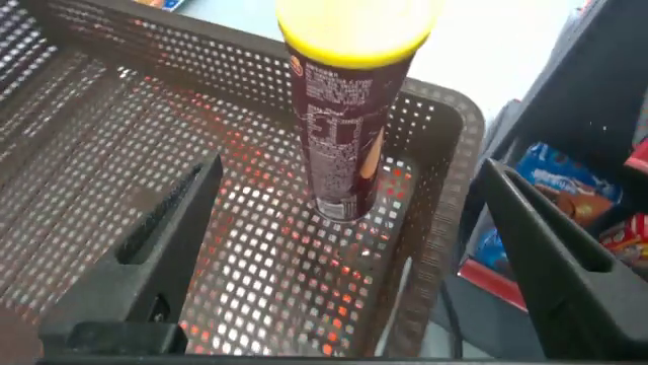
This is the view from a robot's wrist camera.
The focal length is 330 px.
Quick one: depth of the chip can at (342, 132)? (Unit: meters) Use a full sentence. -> Relative to the camera, the chip can at (342, 132) sits at a depth of 0.193 meters.
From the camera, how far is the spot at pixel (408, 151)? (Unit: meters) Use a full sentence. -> The camera's distance to the spot at pixel (408, 151) comes out to 0.339 meters.
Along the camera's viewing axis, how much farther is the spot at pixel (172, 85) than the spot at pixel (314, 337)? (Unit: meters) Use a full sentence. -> From the camera, the spot at pixel (172, 85) is more distant than the spot at pixel (314, 337) by 0.120 meters.
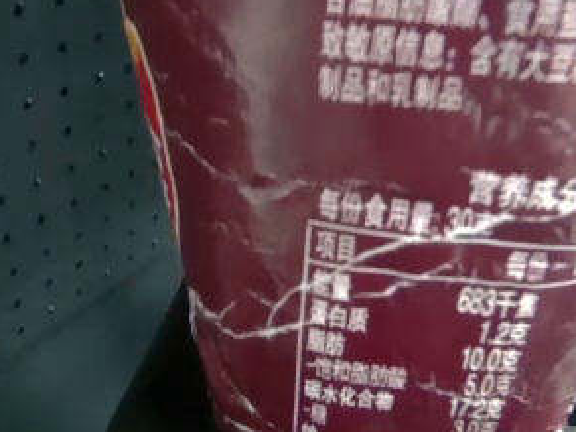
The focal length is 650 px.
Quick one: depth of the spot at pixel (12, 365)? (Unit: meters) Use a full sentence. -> Relative to the camera, the spot at pixel (12, 365) sits at a depth of 0.412 meters.
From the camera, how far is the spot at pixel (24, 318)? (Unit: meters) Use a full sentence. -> The camera's distance to the spot at pixel (24, 318) comes out to 0.411 meters.
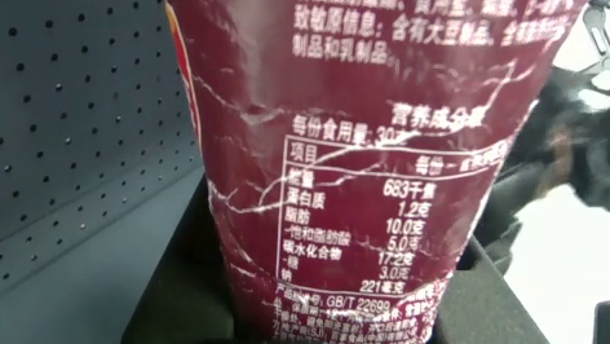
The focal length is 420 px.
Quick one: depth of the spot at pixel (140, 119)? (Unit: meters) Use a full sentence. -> Relative to the camera, the spot at pixel (140, 119) sits at a depth of 0.401 meters.
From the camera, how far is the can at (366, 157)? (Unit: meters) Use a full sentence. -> The camera's distance to the can at (366, 157) comes out to 0.054 meters.
